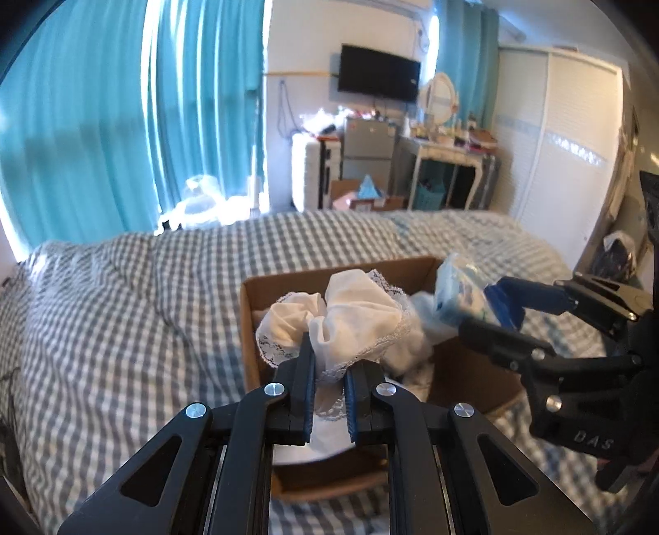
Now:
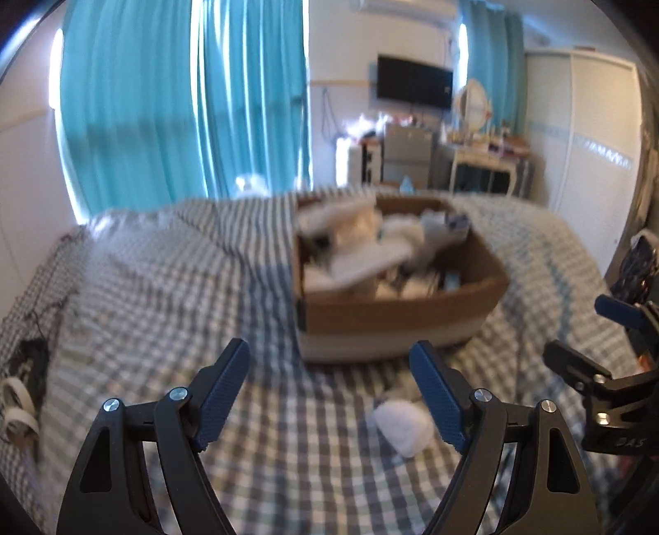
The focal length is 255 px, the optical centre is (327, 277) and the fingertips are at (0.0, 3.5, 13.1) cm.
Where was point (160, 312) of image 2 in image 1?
[106, 441]
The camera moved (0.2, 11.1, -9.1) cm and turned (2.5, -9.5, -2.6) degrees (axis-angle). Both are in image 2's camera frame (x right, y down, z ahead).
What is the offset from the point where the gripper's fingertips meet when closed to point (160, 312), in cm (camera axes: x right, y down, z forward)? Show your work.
Same point in image 1: (106, 441)
Lens distortion: too large to triangulate
Estimated depth ≈ 25.4 cm
Right of the camera ≈ -19.8 cm
Down from the camera ≈ 4.2 cm
Offset = (right, down, depth) - fingertips = (-19.8, 4.2, 25.4) - (0.0, 3.5, 13.1) = (-19.8, 0.7, 12.3) cm
If I closed now, would that point be between the fingertips? no
